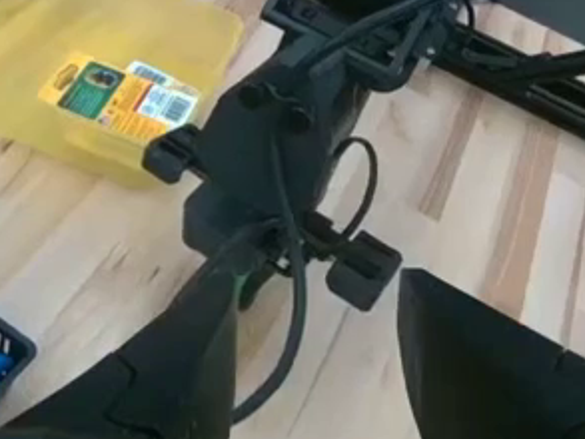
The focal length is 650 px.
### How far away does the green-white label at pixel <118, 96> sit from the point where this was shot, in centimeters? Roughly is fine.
Roughly 53 cm from the viewpoint.

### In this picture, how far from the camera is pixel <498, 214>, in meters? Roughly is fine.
I'd estimate 0.61 m.

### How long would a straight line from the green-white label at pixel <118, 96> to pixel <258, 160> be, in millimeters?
My estimate is 259 mm.

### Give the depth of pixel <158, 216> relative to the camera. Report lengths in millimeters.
Somewhere near 508 mm.

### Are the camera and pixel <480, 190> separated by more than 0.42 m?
Yes

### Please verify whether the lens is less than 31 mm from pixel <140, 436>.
No

